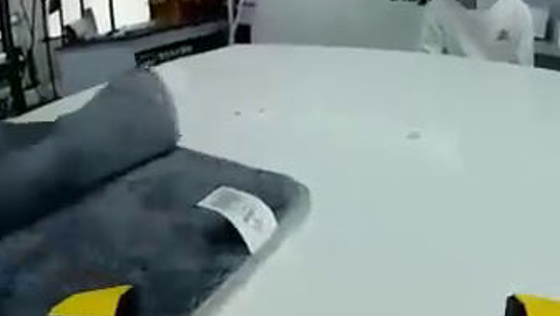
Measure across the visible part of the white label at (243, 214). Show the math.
Actual size ~ 4.7 cm
Edge pixels: (215, 189), (268, 237)
Size in the image = sqrt((268 - 215)**2 + (237 - 189)**2) = 72 px
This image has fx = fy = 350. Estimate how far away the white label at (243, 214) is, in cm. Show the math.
Depth = focal length * actual size / size in the image = 350 * 4.7 / 72 = 22.8 cm
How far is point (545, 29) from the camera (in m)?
1.830
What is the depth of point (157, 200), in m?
0.261
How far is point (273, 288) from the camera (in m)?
0.185
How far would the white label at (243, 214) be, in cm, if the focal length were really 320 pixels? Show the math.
Depth = focal length * actual size / size in the image = 320 * 4.7 / 72 = 20.9 cm
